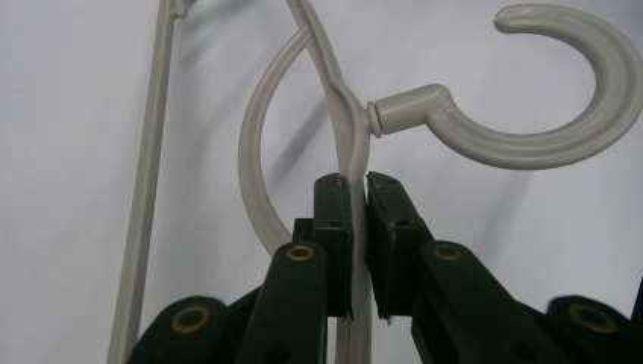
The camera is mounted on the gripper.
At which pixel can you see a hook, and how far away, in millimeters? If something is missing from the image, reply "N/A".

(555, 147), 86 mm

